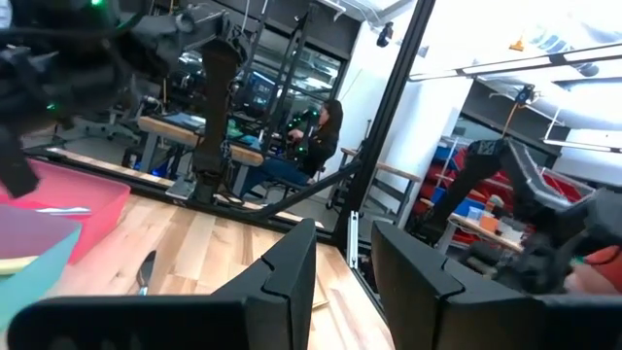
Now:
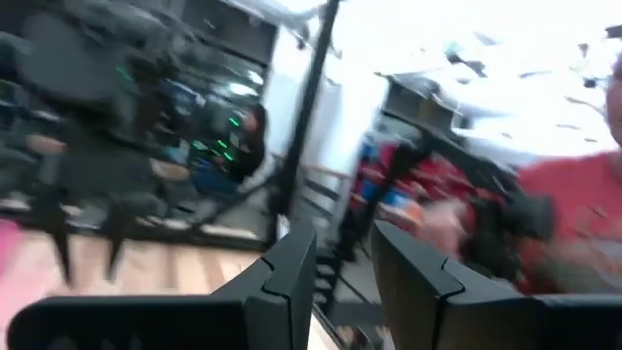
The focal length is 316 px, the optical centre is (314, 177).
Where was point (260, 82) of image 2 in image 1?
[338, 77]
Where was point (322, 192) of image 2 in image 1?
[387, 192]
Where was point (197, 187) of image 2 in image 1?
[270, 174]
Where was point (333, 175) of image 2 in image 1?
[401, 176]
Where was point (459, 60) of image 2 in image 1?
[564, 62]
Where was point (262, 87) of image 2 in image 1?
[339, 83]
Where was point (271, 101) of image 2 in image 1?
[346, 96]
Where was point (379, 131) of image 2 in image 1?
[455, 134]
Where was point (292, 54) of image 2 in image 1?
[372, 50]
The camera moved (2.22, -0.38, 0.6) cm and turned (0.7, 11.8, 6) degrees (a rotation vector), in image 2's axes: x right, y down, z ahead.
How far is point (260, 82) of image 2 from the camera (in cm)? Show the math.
In image 1: (338, 77)
Lens distortion: small
Without the rotation = (338, 77) rotated by (-0.7, -11.8, -6) degrees = (262, 82)
Disparity in x = 262 - 260 = 2 px, too small to triangulate
Depth ≈ 435.1 cm
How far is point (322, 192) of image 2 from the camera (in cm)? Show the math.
In image 1: (387, 192)
Lens distortion: small
Without the rotation = (387, 192) rotated by (-0.7, -11.8, -6) degrees = (322, 191)
Disparity in y = 191 - 192 = -1 px, too small to triangulate
Depth ≈ 408.9 cm
